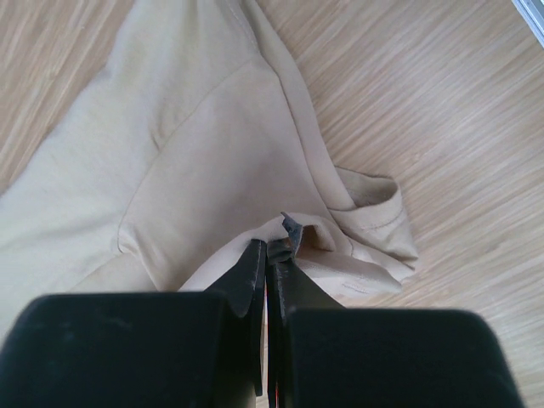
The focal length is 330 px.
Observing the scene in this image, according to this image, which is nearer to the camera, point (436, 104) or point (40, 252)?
point (436, 104)

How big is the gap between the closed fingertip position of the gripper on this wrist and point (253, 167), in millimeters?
107

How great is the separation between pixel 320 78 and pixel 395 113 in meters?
0.05

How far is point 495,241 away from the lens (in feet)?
0.77

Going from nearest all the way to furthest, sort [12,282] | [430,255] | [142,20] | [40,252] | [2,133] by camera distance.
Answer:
[142,20]
[430,255]
[2,133]
[40,252]
[12,282]

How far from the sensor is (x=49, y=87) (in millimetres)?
251

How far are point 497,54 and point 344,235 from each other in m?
0.14

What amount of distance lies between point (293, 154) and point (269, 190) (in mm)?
34

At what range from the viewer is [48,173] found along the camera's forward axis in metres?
0.28

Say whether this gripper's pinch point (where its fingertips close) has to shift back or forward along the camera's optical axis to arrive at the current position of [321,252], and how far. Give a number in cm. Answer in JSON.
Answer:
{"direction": "forward", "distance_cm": 5.9}

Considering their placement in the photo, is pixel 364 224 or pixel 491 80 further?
pixel 364 224

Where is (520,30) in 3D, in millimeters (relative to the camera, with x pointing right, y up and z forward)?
(135, 94, 180)

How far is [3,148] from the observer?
285 mm

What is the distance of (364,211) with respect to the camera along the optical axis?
0.23m

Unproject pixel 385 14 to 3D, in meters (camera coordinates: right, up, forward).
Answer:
(0.064, 0.108, 0.189)

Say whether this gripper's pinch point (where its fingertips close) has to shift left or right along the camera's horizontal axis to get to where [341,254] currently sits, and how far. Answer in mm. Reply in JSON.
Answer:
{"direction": "right", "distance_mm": 47}

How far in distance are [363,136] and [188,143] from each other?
126 mm

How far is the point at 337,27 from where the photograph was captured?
196mm

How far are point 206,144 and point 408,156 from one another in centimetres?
14.1

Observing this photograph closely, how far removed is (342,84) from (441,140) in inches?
2.89

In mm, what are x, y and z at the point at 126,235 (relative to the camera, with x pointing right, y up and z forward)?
(-131, -29, 295)

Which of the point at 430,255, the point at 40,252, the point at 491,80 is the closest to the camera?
the point at 491,80

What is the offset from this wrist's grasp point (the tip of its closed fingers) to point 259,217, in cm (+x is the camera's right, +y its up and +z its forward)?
(-0.8, 0.7, 11.1)

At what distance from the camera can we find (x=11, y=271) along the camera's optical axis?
13.81 inches

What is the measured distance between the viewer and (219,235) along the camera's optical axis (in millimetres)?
277

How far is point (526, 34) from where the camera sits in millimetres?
180

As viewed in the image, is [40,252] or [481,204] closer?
[481,204]
